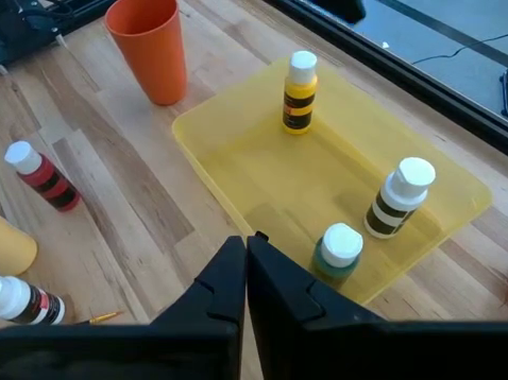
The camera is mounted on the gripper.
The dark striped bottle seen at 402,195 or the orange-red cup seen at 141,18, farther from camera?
Farther: the orange-red cup
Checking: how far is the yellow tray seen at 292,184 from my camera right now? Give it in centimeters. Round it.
39 centimeters or so.
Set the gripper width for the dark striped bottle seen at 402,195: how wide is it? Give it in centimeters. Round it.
Just about 3 centimeters.
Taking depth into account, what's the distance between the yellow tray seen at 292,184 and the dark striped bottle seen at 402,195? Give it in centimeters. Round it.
It's about 13 centimeters.
